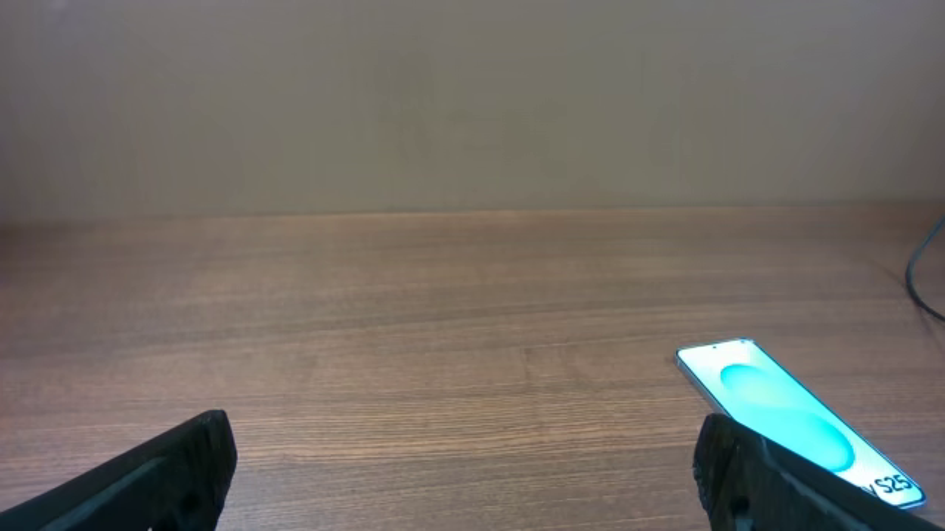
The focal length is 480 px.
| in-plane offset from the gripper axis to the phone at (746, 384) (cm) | 19.5 to the right, then 15.2 down |
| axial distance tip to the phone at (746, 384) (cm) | 19.8 |
